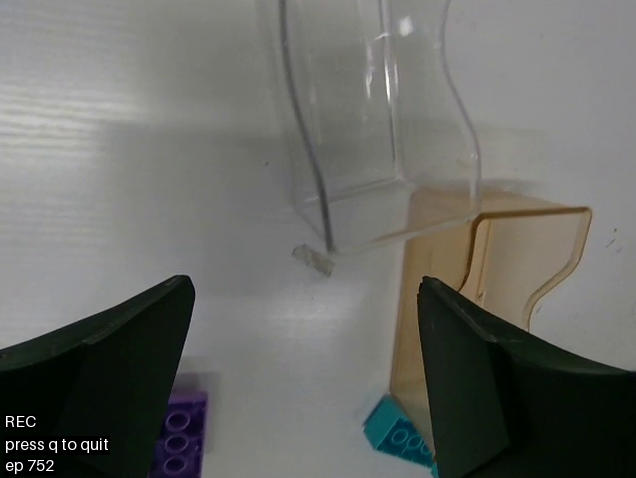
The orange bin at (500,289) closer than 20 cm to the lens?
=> Nope.
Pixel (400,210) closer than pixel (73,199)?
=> Nope.
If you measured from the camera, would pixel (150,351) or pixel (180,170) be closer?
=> Pixel (150,351).
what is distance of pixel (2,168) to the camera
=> Approx. 18 cm.
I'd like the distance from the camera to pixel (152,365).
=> Approx. 11 cm.
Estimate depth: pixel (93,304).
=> Approx. 21 cm.
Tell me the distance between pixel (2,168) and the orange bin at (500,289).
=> Approx. 32 cm.
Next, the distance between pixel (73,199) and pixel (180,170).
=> Approx. 5 cm.
